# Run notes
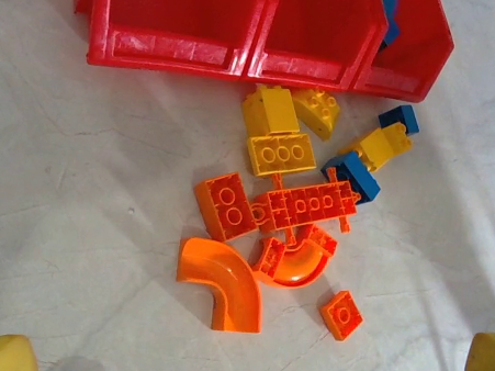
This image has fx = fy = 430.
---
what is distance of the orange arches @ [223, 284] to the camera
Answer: 31.7 cm
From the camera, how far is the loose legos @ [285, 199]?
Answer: 36.1 cm
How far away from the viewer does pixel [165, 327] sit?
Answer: 29.9 cm
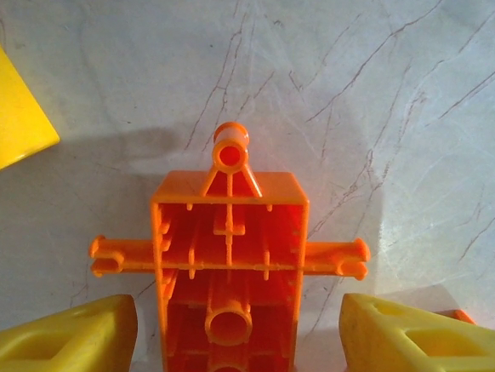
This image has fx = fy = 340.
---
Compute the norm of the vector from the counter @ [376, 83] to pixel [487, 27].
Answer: 2.7 cm
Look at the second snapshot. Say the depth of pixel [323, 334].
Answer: 10.6 cm
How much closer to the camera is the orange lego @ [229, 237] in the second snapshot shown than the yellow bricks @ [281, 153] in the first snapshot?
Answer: 30.2 cm
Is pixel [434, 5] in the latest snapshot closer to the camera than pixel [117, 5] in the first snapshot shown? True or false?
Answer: True
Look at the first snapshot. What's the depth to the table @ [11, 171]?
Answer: 27.0 cm
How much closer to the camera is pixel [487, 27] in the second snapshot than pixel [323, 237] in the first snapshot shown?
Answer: 29.4 cm
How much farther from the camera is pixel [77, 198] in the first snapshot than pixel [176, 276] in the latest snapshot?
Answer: 20.9 cm
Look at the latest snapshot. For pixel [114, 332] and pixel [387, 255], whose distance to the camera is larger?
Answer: Pixel [387, 255]
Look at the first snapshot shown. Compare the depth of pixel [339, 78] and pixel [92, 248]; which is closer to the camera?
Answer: Pixel [92, 248]
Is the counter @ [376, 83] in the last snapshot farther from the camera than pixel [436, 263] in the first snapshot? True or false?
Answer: False
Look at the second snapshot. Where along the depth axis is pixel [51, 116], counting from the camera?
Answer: 8.2 cm
